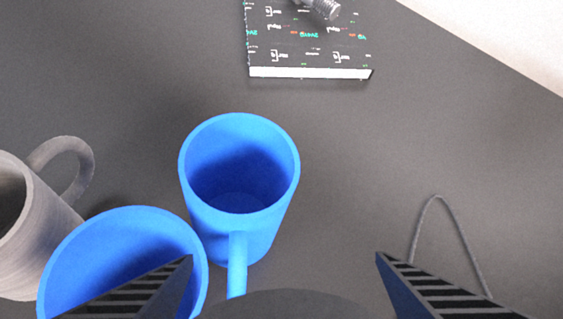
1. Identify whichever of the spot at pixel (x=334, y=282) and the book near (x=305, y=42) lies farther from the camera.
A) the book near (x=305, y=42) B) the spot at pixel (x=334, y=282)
A) the book near (x=305, y=42)
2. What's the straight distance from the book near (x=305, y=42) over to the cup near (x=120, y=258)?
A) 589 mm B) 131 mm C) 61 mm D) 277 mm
D) 277 mm
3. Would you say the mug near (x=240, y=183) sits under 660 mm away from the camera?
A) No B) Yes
B) Yes
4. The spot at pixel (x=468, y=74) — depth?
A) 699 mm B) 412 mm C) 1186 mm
B) 412 mm
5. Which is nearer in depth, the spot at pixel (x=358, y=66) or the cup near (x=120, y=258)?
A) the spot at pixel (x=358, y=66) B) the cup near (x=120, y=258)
B) the cup near (x=120, y=258)
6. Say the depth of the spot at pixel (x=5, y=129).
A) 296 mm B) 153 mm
A) 296 mm
